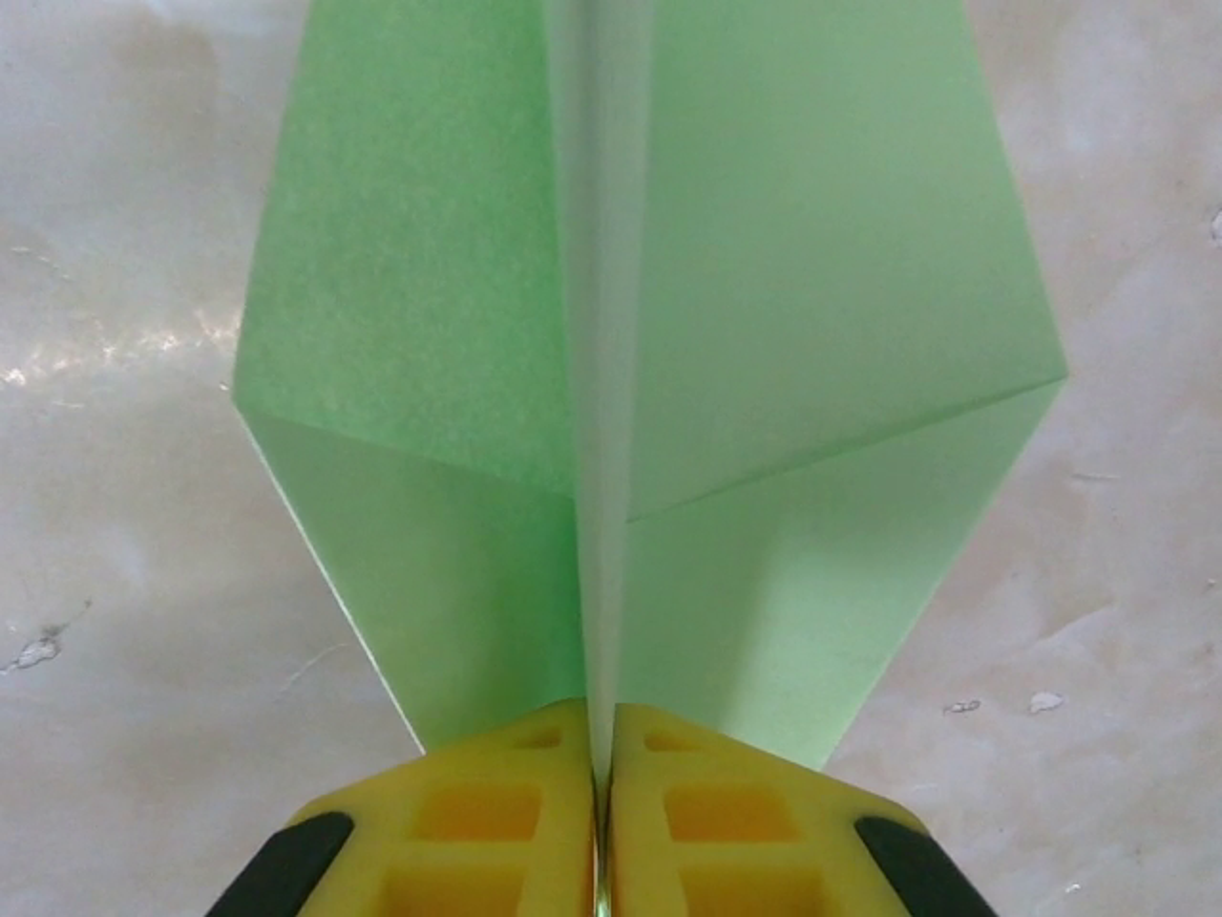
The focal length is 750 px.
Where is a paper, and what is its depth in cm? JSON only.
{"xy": [652, 363], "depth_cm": 10.0}
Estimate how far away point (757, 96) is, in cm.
9.5
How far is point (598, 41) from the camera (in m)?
0.089
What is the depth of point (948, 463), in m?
0.113
